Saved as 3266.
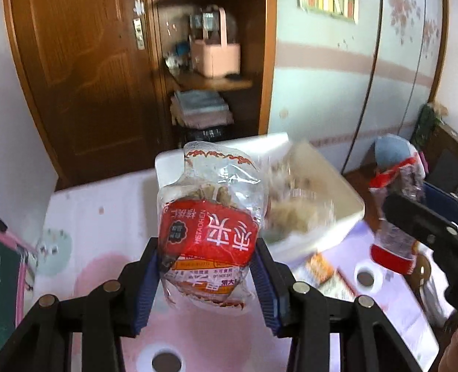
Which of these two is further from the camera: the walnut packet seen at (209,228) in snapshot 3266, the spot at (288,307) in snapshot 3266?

The walnut packet seen at (209,228) in snapshot 3266

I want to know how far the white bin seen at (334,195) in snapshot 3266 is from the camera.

0.409 m

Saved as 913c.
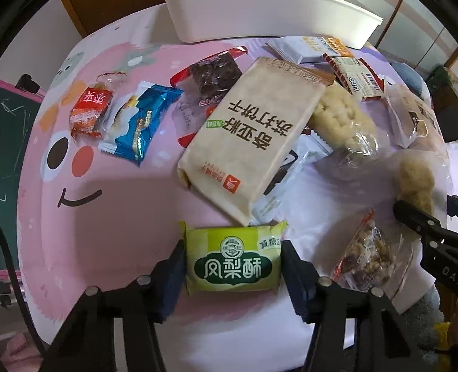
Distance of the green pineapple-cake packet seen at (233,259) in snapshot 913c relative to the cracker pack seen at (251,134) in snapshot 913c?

0.077 m

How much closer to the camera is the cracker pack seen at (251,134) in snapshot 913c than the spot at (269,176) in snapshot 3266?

0.339 m

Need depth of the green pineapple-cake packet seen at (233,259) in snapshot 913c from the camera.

0.102 m

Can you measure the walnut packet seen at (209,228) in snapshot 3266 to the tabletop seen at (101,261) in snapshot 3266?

0.339 m

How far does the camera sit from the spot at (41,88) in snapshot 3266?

0.948 m

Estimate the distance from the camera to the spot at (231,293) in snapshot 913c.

0.114 m

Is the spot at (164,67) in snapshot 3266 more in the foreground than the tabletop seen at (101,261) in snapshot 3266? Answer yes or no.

No

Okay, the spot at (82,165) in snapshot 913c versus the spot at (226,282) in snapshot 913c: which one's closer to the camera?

The spot at (226,282) in snapshot 913c

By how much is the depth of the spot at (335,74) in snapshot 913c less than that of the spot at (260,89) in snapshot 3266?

0.719 m

